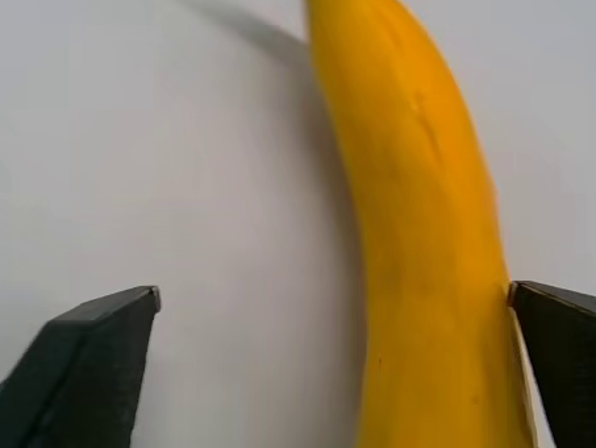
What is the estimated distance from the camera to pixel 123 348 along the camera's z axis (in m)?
0.083

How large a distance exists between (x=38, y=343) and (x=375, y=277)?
0.206 feet

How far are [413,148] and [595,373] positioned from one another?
56mm

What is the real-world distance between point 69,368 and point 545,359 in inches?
2.83

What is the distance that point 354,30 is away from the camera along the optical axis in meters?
0.122

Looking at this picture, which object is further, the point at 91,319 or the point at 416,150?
the point at 416,150

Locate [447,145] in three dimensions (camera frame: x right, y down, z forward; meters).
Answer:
(0.032, -0.016, 0.110)

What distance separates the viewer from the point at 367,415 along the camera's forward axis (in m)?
0.092

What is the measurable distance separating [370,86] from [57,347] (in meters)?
0.082

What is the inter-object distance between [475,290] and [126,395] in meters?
0.064

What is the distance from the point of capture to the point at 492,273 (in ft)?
0.329

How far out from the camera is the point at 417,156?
0.108m

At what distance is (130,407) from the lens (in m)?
0.086

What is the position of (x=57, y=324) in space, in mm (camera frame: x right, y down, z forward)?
(-35, 14, 75)

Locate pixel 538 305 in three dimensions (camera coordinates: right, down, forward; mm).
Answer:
(41, 14, 86)

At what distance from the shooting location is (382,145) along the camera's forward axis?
0.367 feet

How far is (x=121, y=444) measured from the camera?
0.262ft

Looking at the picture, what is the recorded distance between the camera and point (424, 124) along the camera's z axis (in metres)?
0.111

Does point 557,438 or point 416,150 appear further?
point 416,150

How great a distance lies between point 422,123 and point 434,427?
0.062 m
